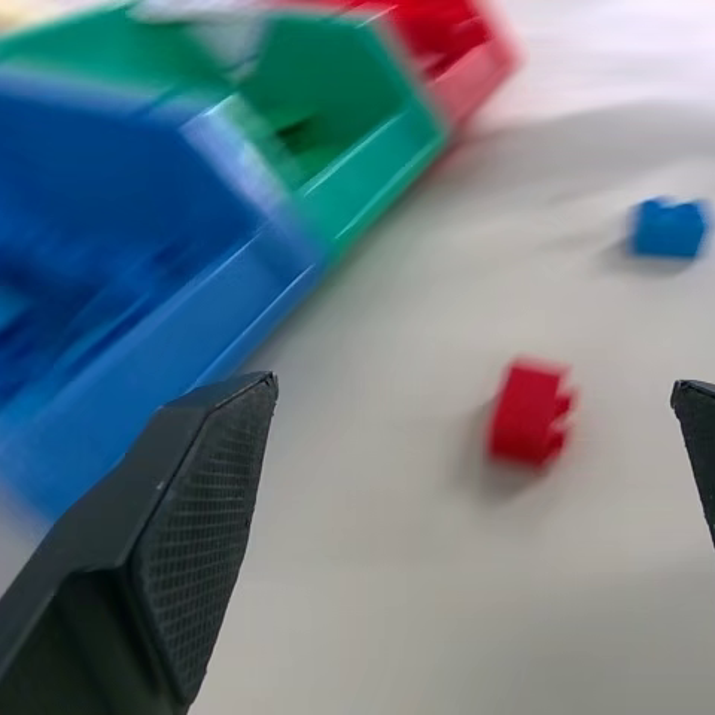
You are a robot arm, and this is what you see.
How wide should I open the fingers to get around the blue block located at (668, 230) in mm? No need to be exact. 31 millimetres
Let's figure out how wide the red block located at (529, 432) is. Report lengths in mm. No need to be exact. 21 millimetres
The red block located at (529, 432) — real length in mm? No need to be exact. 34 millimetres
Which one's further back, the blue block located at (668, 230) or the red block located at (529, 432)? the blue block
